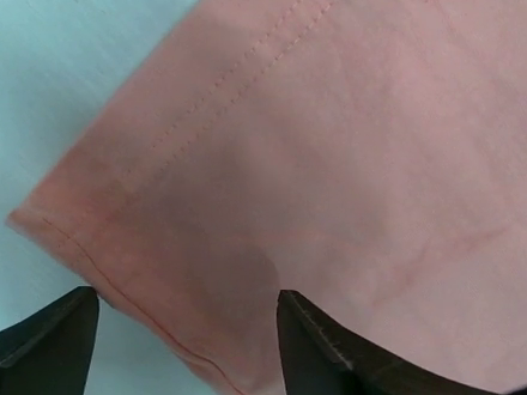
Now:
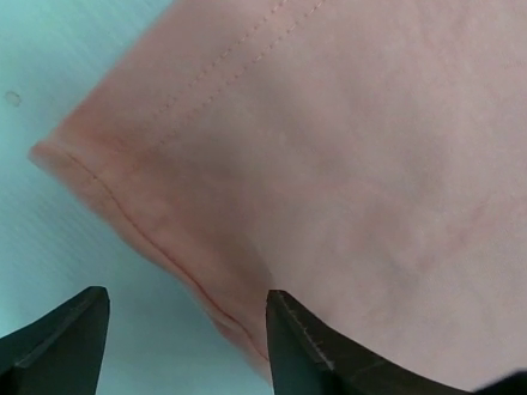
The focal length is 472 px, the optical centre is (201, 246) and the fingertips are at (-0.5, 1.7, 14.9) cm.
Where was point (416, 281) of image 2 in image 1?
[371, 317]
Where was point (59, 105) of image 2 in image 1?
[31, 173]
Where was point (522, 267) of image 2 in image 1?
[469, 301]
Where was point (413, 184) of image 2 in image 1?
[360, 229]
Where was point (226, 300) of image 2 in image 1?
[195, 344]
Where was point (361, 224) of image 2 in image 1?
[316, 266]
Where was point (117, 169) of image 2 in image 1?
[90, 228]
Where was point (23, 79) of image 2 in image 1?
out of view
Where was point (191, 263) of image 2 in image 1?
[160, 313]
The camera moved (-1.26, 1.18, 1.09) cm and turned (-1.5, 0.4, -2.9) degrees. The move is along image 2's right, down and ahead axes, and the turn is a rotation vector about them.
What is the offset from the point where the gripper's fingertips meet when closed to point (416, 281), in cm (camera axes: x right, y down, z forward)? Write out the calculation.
Match in image 1: (371, 317)
Lens distortion: small
Corrected for the turn = (371, 317) rotated by (1.5, -0.4, 2.9) degrees = (363, 313)
Shift in x = 363 - 416 = -53 px
Pixels from centre = 363 - 201 = 162 px
Depth = (focal length * move right - pixels from centre * move ahead) / shift = (472 * (-1.26) - 162 * 1.09) / (-53) = (-594.72 - 176.58) / (-53) = -771.3 / (-53) = 14.6 cm
Right of the camera = (x - centre x) * depth / focal length = (416 - 201) * 14.6 / 472 = 6.7 cm
Down from the camera = (y - centre y) * depth / focal length = (281 - 246) * 14.6 / 472 = 1.1 cm
From the fingertips = (right, down, depth) - fingertips = (6.7, 1.1, 14.6) - (-0.5, 1.7, 14.9) = (7.2, -0.6, -0.3) cm
Would closing now pinch that exact spot? no
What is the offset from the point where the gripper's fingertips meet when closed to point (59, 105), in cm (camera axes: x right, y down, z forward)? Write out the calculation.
Match in image 1: (31, 173)
Lens distortion: small
Corrected for the turn = (31, 173) rotated by (1.5, -0.4, 2.9) degrees = (31, 151)
Shift in y = 151 - 105 = 46 px
Pixels from centre = 151 - 246 = -95 px
Depth = (focal length * move down - pixels from centre * move ahead) / shift = (472 * 1.18 - (-95) * 1.09) / 46 = (556.96 - (-103.55)) / 46 = 660.51 / 46 = 14.4 cm
Right of the camera = (x - centre x) * depth / focal length = (59 - 201) * 14.4 / 472 = -4.3 cm
Down from the camera = (y - centre y) * depth / focal length = (105 - 246) * 14.4 / 472 = -4.3 cm
From the fingertips = (right, down, depth) - fingertips = (-4.3, -4.3, 14.4) - (-0.5, 1.7, 14.9) = (-3.8, -6.0, -0.5) cm
Would closing now pinch that exact spot? no
